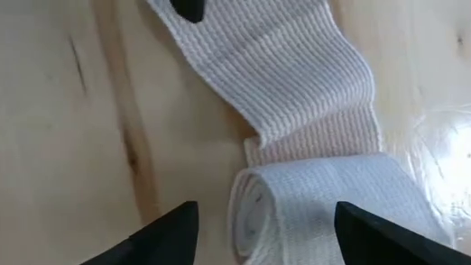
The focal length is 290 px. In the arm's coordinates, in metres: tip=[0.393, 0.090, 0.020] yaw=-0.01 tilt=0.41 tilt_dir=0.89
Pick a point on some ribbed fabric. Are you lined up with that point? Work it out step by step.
Ribbed fabric: pixel (287, 194)
Going straight down, the gripper lands at: (269, 213)
Offset right in the image ≈ 0.007 m
Offset up in the image ≈ 0.007 m
Image right, in the arm's axes = (cos(yaw), sin(yaw)) = (cos(-0.01), sin(-0.01)) = (1.000, -0.010)
Image up, in the arm's axes = (-sin(yaw), cos(yaw)) = (0.010, 1.000)
Move = offset right × image right + offset up × image up = 0.007 × (1.000, -0.010) + 0.007 × (0.010, 1.000) = (0.007, 0.007) m
Target = tip + move = (0.393, 0.090) + (0.007, 0.007) = (0.400, 0.097) m
Distance to move = √(0.007² + 0.007²) = 0.010 m
Lined up (within 0.02 m)? 0.010 < 0.02, so yes
